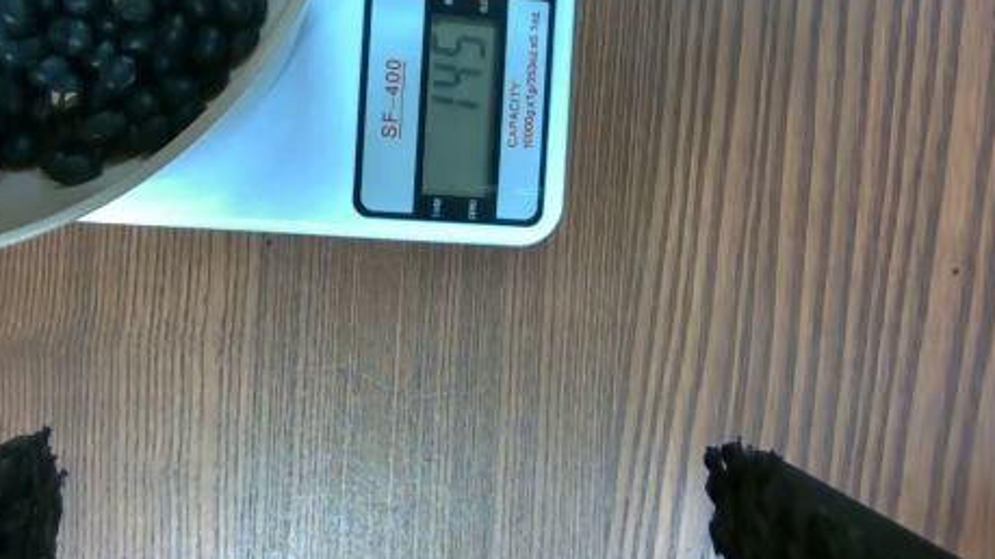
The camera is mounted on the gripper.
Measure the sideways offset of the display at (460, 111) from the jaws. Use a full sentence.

Measured sideways from the fingers, the position of the display at (460, 111) is 1.7 cm right.

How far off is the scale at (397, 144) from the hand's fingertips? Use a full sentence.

Measured at the fingertips, my distance to the scale at (397, 144) is 11.9 cm.

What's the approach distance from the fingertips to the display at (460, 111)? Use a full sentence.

The display at (460, 111) lies ahead of the gripper tips, along the gripper axis, by 12.5 cm.

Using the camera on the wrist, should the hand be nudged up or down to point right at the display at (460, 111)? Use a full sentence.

For the fingers to point right at the display at (460, 111), the wrist-cam view says move up.

